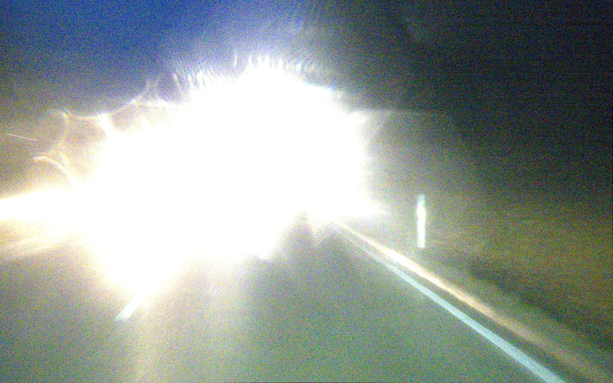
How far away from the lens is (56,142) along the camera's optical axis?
31486 millimetres

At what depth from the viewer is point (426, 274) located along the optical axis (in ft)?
50.1

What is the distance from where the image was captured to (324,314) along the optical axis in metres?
11.7

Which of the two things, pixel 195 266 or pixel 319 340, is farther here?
pixel 195 266

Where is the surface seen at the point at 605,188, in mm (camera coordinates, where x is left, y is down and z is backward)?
(-5086, 7, -18495)

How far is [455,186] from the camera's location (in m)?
30.0

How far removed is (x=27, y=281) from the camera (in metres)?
14.4

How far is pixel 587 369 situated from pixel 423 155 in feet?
118

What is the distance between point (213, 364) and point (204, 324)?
7.29 feet

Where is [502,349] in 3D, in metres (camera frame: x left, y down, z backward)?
(-1.73, 1.41, -9.58)

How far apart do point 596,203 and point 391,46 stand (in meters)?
30.1

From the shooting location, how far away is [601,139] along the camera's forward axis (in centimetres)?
2032

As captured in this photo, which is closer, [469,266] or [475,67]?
[469,266]

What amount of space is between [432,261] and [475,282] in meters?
3.30

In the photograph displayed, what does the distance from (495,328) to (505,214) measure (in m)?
10.9

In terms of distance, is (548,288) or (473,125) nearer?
(548,288)

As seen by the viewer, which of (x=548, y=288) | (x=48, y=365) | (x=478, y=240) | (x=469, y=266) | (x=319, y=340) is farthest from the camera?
(x=478, y=240)

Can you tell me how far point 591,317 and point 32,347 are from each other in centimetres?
558

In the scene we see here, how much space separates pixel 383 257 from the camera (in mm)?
19586

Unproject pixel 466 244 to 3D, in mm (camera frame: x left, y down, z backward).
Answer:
(-3008, 1043, -20287)

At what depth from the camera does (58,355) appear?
9.04 metres

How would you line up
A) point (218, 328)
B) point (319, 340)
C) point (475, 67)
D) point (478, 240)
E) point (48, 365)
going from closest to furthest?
1. point (48, 365)
2. point (319, 340)
3. point (218, 328)
4. point (478, 240)
5. point (475, 67)

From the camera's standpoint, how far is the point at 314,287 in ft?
47.7
